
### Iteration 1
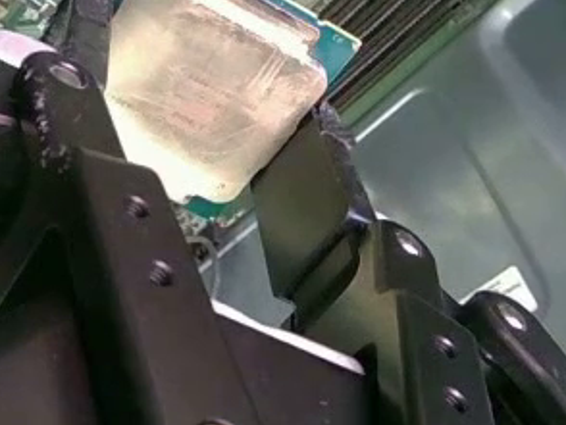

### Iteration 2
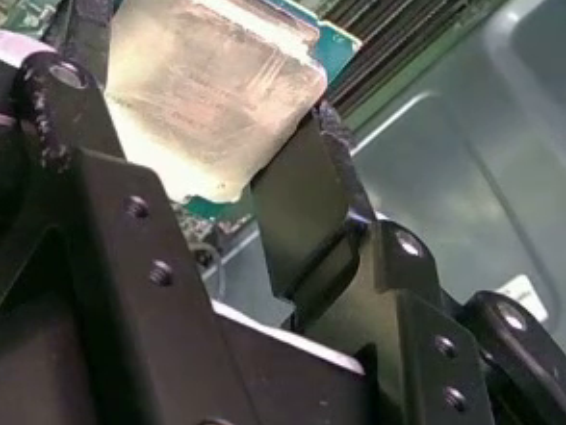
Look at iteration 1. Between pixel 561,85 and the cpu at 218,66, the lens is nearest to the cpu at 218,66.
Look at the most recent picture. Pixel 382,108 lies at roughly 30.5 centimetres from the camera.
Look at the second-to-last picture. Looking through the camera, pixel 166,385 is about 6.7 centimetres away.
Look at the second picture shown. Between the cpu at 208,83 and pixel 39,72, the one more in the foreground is pixel 39,72.
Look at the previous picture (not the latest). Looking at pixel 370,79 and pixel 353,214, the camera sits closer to pixel 353,214.
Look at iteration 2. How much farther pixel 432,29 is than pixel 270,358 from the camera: 19.4 centimetres.
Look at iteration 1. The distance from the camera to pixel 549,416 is 11.0 centimetres.
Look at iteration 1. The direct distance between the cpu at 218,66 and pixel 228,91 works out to 0.5 centimetres.
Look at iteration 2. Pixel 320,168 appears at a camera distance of 13.9 centimetres.
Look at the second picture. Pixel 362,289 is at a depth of 11.7 centimetres.
